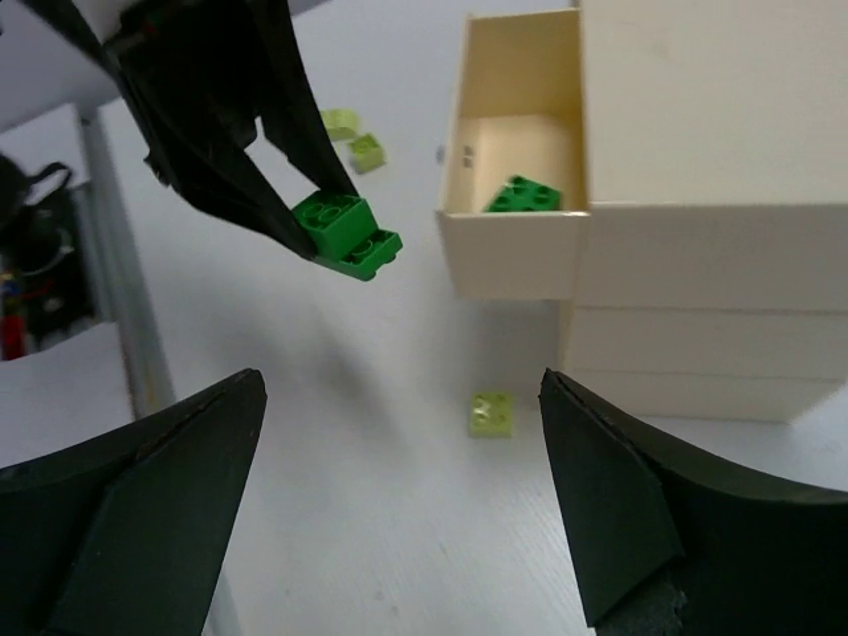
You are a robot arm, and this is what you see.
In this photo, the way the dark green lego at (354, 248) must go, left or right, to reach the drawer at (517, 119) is right.
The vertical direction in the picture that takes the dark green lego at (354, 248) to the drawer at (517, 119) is up.
